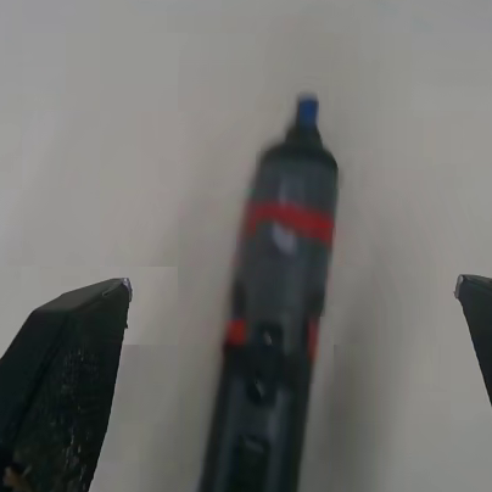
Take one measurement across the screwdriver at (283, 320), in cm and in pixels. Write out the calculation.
True size ~ 3.0 cm
Edges: (229, 313), (318, 326)
Apparent size = sqrt((318 - 229)**2 + (326 - 313)**2) = 90 px
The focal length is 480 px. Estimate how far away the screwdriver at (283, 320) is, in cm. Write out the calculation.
Distance = focal length * true size / apparent size = 480 * 3.0 / 90 = 16.0 cm
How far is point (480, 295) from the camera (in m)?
0.093
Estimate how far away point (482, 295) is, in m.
0.092
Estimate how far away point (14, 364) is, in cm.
6.5
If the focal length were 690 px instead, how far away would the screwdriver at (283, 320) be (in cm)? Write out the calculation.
Distance = focal length * true size / apparent size = 690 * 3.0 / 90 = 23.0 cm
